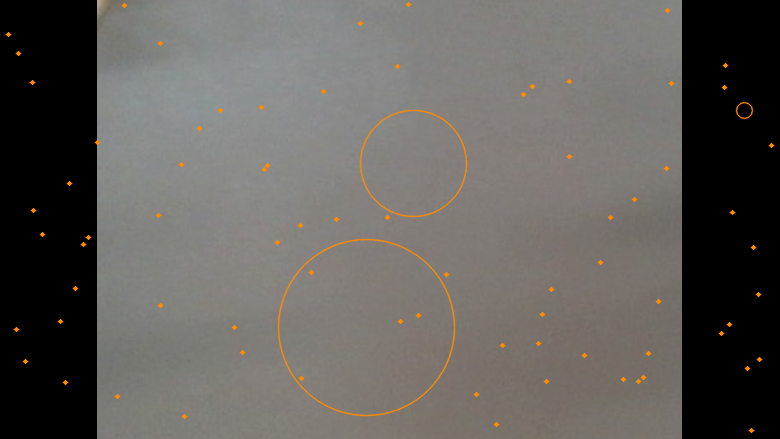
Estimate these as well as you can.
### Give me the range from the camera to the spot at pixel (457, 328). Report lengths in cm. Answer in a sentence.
The spot at pixel (457, 328) sits 52.7 cm from the camera.

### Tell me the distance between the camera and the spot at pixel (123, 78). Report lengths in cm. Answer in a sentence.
The range from the camera to the spot at pixel (123, 78) is 52.6 cm.

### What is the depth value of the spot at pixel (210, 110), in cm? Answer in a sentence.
The camera sees the spot at pixel (210, 110) at a depth of 52.1 cm.

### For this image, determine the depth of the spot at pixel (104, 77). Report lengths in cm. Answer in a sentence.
In camera coordinates, the spot at pixel (104, 77) has a depth of 52.8 cm.

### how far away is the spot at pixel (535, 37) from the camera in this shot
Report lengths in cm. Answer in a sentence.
Seen from the camera, the spot at pixel (535, 37) lies at a depth of 47.2 cm.

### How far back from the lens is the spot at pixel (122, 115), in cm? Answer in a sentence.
In camera coordinates, the spot at pixel (122, 115) has a depth of 53.3 cm.

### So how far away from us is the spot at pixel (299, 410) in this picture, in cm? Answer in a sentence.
Looking through the camera, the spot at pixel (299, 410) is about 56.3 cm away.

